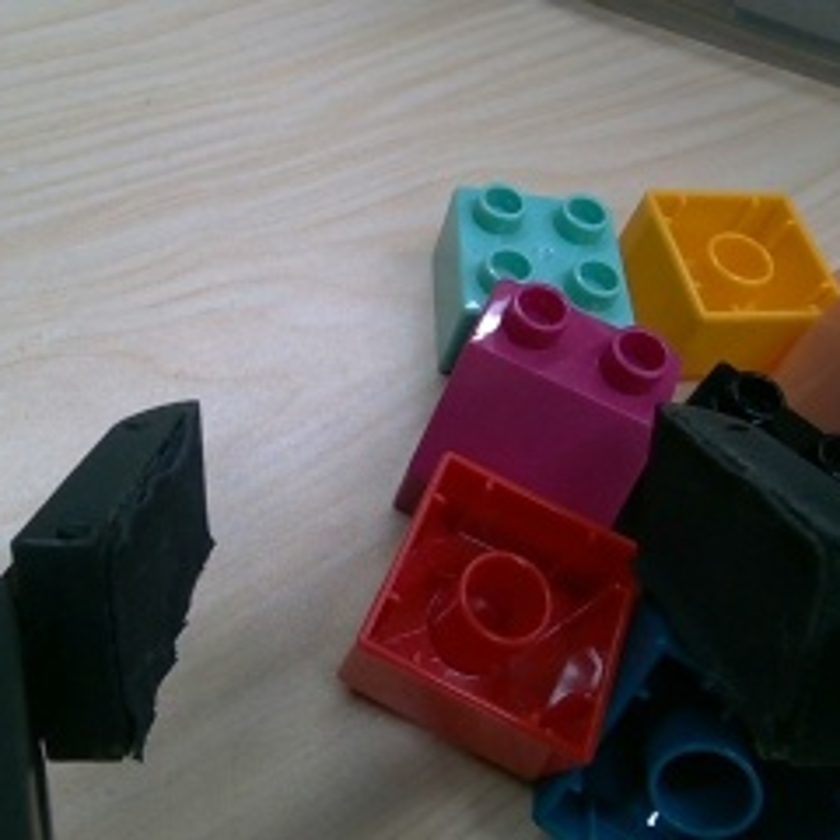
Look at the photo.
Interpolating halfway from the blue brick @ column 687, row 778 toward the teal brick @ column 519, row 264, is the new point to the right or left of where you started? Answer in JSON.
=> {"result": "left"}
Would the blue brick @ column 687, row 778 have to shift left in the image to move horizontally toward the red brick @ column 495, row 614? Answer in JSON.
=> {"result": "yes"}
Coming at the red brick @ column 495, row 614 from the side opposite the yellow brick @ column 729, row 264: is that the right or left in the camera image? Answer in JSON.
=> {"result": "left"}
